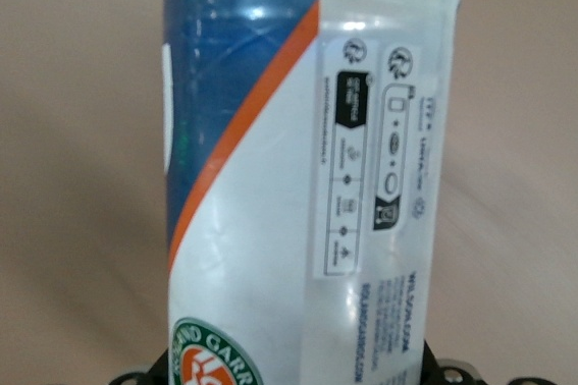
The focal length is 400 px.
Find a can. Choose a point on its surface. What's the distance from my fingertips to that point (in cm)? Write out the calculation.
Where the fingertips would meet: at (302, 330), depth ≈ 16.4 cm
Can: at (307, 175), depth ≈ 7.6 cm
Ahead = object depth - fingertip depth = 7.6 - 16.4 = -8.8 cm
Right of the fingertips ≈ 0.7 cm
Down from the fingertips ≈ -6.2 cm
Straight-line distance = √(ahead² + right² + down²) = √((-8.8)² + 0.7² + (-6.2)²) = 10.8 cm
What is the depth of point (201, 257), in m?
0.083
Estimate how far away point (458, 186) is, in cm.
24.2
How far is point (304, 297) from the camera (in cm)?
8.0
